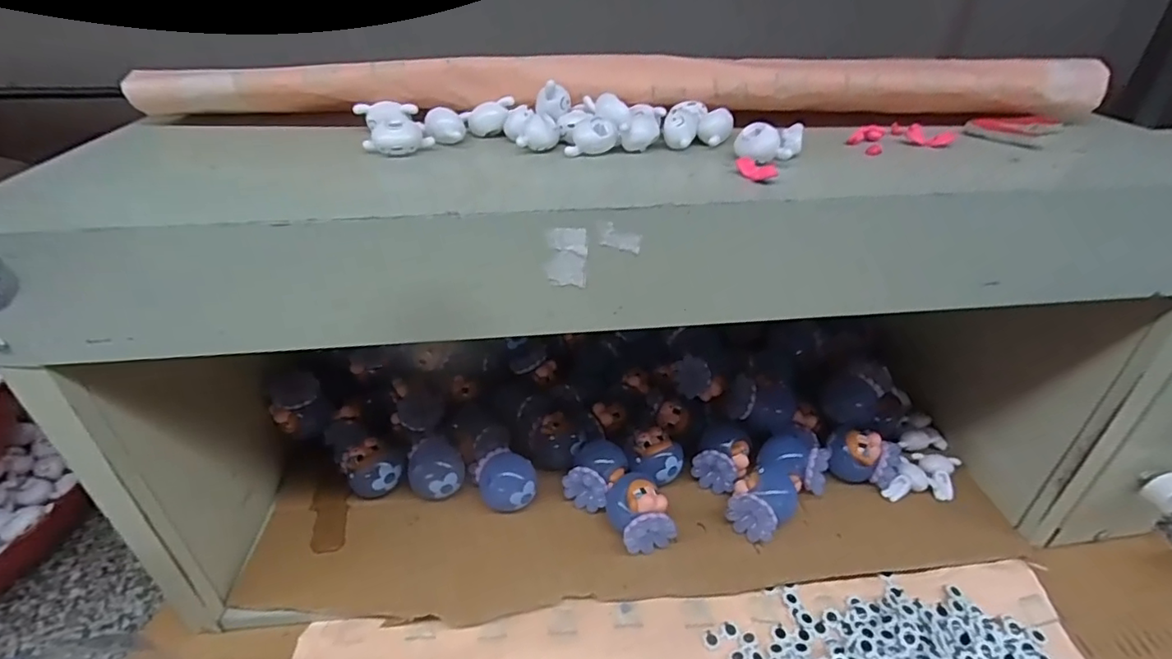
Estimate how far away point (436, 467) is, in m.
0.419
